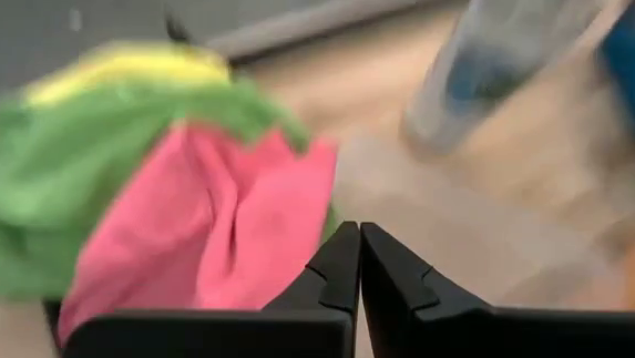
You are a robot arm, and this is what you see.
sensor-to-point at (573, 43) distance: 22.3 cm
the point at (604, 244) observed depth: 35.6 cm
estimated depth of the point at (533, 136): 39.0 cm
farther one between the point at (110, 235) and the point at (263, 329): The point at (110, 235)
